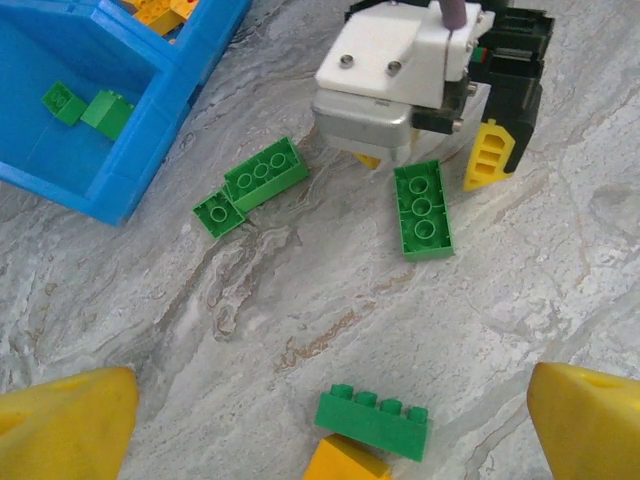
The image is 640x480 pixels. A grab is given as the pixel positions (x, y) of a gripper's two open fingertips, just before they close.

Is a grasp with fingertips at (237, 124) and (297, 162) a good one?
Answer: No

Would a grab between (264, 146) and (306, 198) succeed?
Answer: Yes

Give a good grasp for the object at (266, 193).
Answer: [[234, 161], [276, 217]]

